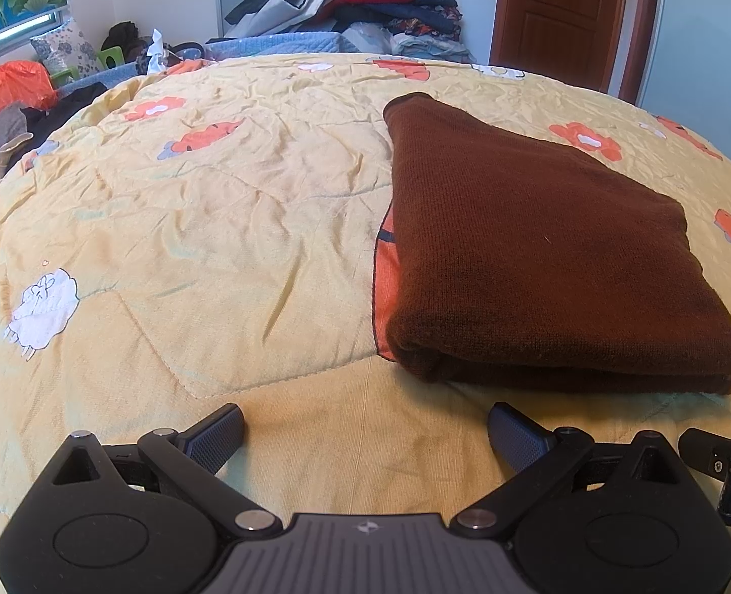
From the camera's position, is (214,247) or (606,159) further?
(606,159)

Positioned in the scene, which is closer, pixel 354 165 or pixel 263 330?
pixel 263 330

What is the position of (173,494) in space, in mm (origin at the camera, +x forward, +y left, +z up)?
(70, 44, -44)

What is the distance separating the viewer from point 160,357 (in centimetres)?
16.1

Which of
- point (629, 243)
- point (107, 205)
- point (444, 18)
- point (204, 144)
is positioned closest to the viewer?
point (629, 243)

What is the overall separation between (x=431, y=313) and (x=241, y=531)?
3.89 inches

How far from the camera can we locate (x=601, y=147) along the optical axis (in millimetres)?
360

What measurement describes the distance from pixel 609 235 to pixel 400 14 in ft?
6.556

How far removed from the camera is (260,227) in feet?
0.752

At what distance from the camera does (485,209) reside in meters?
0.178

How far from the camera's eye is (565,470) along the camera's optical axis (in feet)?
0.232

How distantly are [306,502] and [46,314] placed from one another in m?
0.199

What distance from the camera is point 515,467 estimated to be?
107 millimetres

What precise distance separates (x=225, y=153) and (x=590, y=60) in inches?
107.57

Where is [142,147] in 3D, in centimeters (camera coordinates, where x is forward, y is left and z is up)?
(33.2, 23.7, 16.3)

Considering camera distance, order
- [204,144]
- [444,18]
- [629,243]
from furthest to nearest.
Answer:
[444,18], [204,144], [629,243]

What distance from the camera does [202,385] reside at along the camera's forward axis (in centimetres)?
15.3

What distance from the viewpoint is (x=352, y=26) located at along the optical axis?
62.39 inches

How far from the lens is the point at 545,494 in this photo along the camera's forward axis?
6.4cm

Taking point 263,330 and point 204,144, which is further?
point 204,144

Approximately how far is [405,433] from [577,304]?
88 mm

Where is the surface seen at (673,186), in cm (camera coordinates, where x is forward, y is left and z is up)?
(31.7, -35.4, 13.4)

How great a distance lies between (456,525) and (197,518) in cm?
4.8
